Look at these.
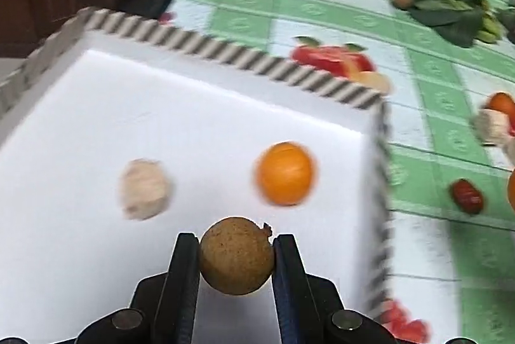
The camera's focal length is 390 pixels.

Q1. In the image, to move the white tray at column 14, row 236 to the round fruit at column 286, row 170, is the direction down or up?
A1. Up.

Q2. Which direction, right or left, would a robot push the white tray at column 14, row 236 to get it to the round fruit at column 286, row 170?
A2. Right.

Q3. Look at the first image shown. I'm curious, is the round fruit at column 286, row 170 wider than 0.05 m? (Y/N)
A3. N.

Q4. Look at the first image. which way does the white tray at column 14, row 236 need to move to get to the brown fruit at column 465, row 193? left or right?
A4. Right.

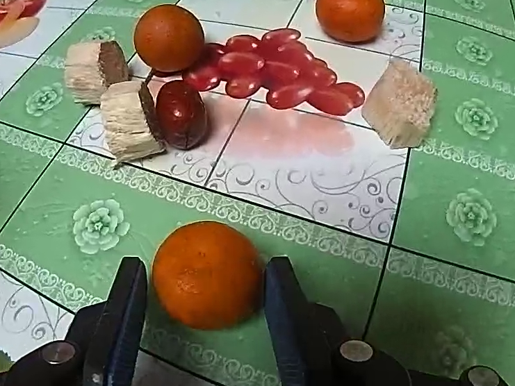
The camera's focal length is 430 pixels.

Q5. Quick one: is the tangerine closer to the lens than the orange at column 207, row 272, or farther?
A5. Farther.

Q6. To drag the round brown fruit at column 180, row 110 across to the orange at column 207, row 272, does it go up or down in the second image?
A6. Down.

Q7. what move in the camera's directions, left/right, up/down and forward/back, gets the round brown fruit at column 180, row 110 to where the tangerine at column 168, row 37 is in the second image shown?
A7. Left 0.006 m / up 0.034 m / forward 0.023 m.

